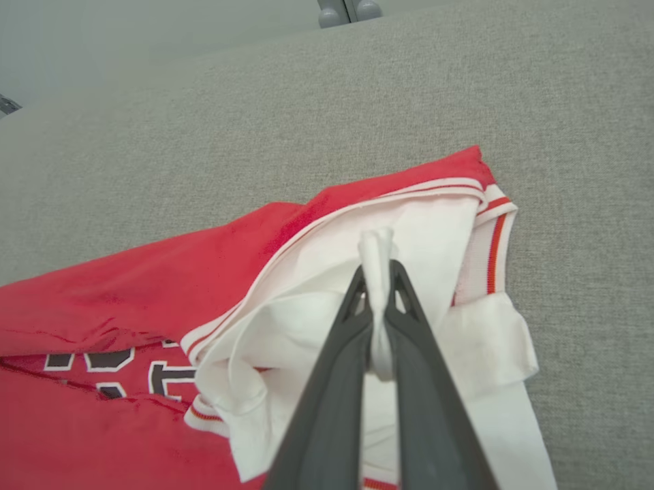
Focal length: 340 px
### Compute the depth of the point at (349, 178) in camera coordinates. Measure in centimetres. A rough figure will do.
~21 centimeters

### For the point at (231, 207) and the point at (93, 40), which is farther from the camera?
the point at (93, 40)

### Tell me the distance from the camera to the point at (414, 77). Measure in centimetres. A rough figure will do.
~23 centimeters

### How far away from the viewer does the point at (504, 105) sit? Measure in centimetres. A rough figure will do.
~19 centimeters

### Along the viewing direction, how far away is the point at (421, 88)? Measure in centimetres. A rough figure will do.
~22 centimeters

